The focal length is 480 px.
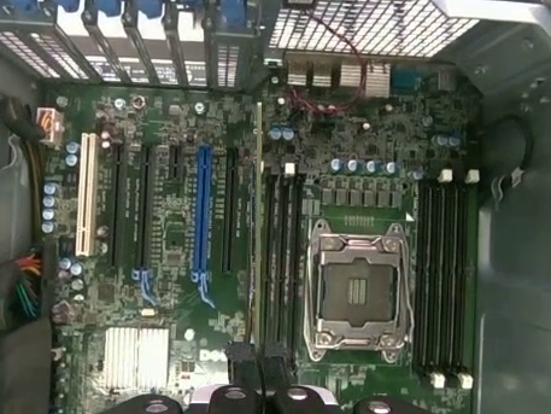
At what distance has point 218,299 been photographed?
34.3 centimetres

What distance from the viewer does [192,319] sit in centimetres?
34.0

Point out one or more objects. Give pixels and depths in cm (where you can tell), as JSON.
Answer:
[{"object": "ram", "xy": [258, 216]}, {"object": "CPU socket", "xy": [356, 289], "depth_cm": 35.3}]

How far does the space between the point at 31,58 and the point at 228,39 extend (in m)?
0.132

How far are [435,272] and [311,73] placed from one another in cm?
17.3

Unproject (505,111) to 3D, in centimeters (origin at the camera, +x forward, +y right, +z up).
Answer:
(33.7, 15.7, 6.5)

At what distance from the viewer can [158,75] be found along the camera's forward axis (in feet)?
1.033

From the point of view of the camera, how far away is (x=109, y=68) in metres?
0.303

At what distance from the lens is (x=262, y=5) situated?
25.0 centimetres

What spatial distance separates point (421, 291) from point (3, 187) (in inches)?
11.72

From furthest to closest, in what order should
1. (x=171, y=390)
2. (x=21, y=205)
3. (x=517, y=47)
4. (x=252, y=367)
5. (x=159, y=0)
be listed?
1. (x=171, y=390)
2. (x=21, y=205)
3. (x=517, y=47)
4. (x=159, y=0)
5. (x=252, y=367)

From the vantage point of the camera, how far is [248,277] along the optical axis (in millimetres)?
345

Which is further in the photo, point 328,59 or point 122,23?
point 328,59

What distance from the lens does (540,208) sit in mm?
305

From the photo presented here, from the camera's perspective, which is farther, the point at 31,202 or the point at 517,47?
the point at 31,202

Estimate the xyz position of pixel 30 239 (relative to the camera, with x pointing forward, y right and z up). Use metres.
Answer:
(0.324, -0.174, -0.023)

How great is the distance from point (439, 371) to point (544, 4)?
24.5 centimetres

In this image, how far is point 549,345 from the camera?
29.1cm
